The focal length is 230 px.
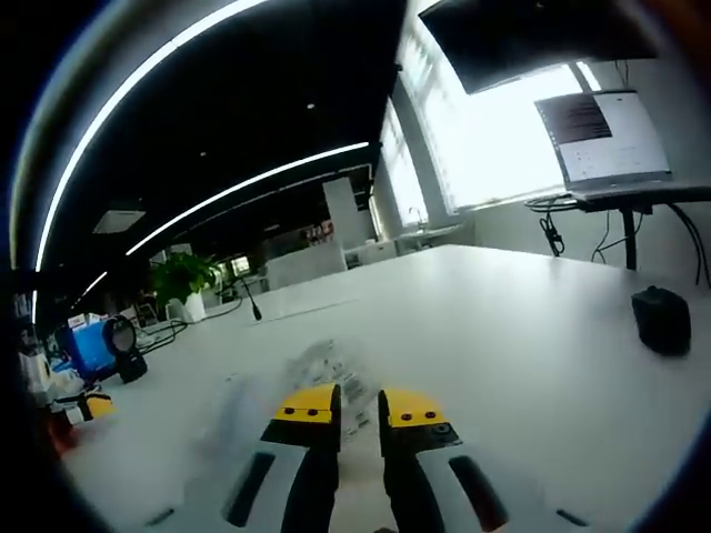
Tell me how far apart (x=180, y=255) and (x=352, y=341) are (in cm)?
90.5

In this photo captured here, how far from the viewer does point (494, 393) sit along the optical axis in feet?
0.43

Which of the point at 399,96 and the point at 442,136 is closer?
the point at 442,136

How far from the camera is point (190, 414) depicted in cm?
16.8

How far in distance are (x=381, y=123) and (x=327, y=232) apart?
2734 mm

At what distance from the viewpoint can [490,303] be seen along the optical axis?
0.892 feet

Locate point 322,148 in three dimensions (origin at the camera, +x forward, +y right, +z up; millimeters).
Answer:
(3526, -770, 2127)

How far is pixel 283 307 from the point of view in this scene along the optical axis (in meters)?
0.63

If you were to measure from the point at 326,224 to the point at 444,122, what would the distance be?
4.03m

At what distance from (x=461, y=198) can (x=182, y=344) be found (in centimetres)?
194.3

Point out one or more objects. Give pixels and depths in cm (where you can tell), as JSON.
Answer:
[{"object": "black mouse", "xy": [662, 321]}, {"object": "monitor", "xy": [606, 139]}, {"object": "white table", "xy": [522, 366], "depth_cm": 14.4}]

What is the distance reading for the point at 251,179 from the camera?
3.35 m

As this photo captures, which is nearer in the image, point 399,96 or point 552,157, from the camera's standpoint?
point 552,157

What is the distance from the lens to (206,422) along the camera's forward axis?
15.5 cm

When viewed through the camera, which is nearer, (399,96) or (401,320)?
(401,320)

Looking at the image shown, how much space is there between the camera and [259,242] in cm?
492.6

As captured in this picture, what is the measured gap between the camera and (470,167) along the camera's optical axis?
4.692ft

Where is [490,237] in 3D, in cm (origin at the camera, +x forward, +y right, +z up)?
(142.2, 82.2, 24.8)
